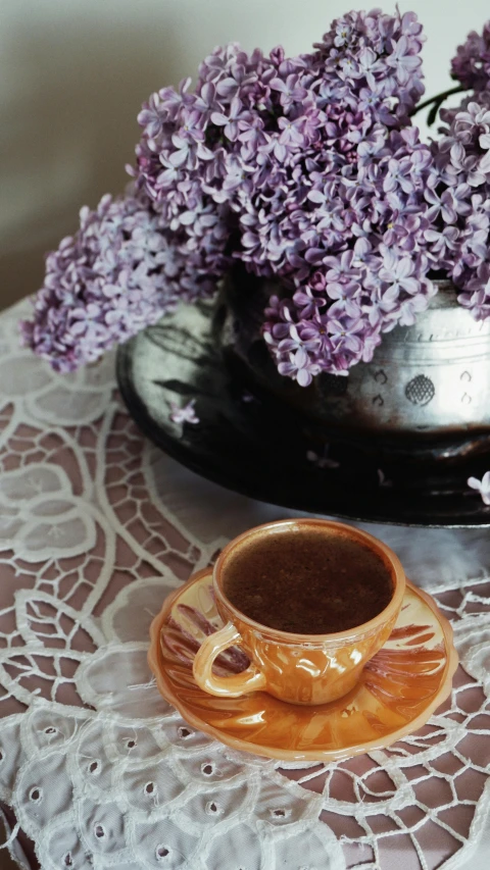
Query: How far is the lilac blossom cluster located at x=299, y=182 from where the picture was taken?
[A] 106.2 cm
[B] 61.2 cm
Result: [B] 61.2 cm
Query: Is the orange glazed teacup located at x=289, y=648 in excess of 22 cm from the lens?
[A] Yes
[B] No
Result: [A] Yes
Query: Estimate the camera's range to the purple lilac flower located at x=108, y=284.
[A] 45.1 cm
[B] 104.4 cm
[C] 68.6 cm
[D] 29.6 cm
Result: [C] 68.6 cm
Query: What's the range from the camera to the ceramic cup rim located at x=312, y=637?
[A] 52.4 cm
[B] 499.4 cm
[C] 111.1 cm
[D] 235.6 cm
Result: [A] 52.4 cm
